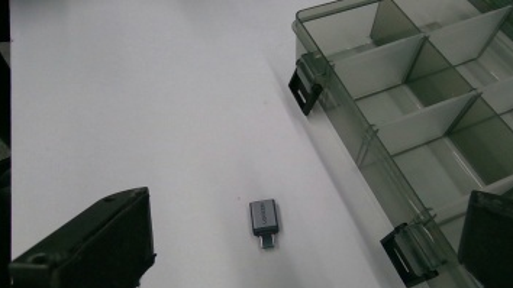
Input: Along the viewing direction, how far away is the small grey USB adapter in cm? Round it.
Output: 17
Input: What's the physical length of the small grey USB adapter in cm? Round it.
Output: 3
